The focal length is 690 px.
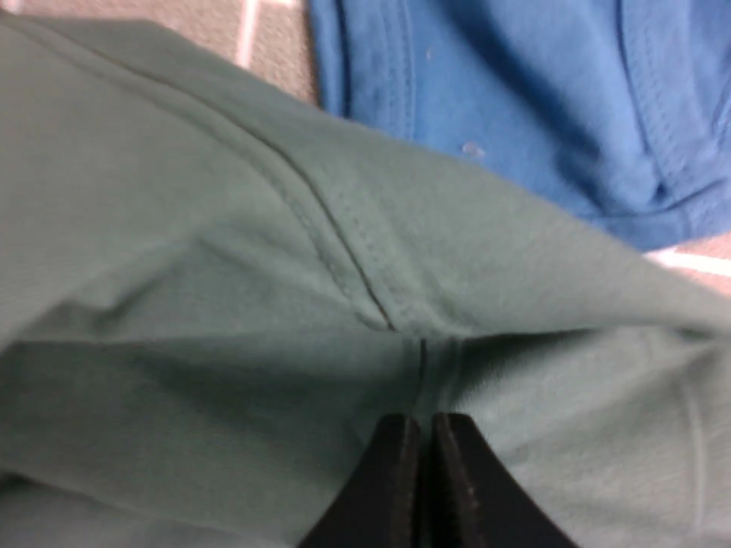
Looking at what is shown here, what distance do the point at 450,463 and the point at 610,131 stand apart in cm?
7.6

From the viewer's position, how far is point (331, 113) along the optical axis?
142 millimetres

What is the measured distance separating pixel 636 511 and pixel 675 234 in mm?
58

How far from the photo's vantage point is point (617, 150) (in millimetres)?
134

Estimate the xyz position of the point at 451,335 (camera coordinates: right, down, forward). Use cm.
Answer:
(1.8, 1.3, 14.1)

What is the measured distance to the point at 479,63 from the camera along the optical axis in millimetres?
143

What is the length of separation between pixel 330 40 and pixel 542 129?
47 millimetres

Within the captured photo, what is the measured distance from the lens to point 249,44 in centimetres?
15.0

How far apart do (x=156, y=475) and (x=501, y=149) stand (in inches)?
3.77

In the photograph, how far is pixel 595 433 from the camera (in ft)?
0.455

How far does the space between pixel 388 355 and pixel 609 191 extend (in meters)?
0.055

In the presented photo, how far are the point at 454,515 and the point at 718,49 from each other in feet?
0.368

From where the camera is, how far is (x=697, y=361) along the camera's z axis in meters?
0.142

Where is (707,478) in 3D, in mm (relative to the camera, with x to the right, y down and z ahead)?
(71, 42, 139)

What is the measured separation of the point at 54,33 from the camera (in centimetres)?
14.0

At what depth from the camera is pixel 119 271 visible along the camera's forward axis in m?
0.133

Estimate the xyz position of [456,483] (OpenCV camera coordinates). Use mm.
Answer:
(12, 27, 89)

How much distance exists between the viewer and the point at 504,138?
145 millimetres
